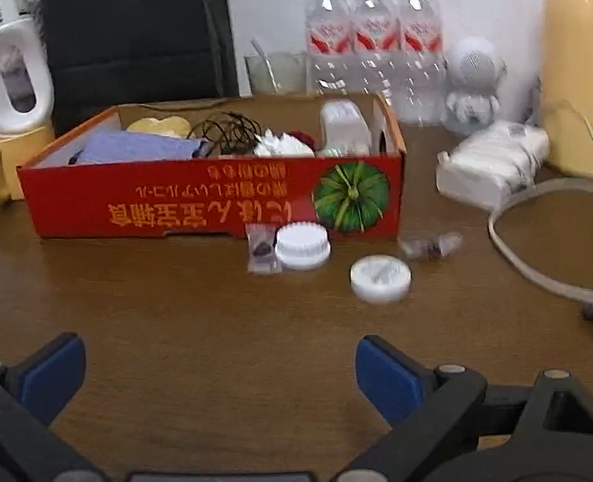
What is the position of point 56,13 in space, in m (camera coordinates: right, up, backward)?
(-0.323, 0.318, -0.556)

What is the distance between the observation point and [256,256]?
0.353 meters

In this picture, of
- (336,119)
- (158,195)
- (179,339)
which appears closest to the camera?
(179,339)

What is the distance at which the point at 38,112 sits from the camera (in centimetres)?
48.0

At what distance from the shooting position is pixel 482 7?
594mm

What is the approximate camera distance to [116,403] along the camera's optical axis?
234 millimetres

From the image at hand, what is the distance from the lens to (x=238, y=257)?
0.362 metres

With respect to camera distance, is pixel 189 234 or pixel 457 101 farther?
pixel 457 101

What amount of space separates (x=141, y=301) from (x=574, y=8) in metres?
0.505

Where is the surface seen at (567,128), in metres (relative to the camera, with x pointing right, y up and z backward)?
(0.305, 0.119, -0.466)

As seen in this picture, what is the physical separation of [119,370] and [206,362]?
5.1 cm

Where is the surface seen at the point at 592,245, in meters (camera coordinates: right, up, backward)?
(0.250, -0.005, -0.351)

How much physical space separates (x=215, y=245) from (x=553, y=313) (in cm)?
25.6

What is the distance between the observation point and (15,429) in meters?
0.062

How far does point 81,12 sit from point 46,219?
1.118 feet

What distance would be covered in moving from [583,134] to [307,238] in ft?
1.131

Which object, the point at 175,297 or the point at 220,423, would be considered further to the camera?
the point at 175,297

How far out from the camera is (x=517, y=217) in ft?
1.303

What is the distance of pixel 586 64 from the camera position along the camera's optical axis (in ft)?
1.386

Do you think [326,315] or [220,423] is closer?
[220,423]

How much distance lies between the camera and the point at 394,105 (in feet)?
2.134

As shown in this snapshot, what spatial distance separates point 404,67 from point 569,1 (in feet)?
0.820

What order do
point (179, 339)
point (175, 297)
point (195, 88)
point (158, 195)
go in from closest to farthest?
1. point (179, 339)
2. point (175, 297)
3. point (158, 195)
4. point (195, 88)
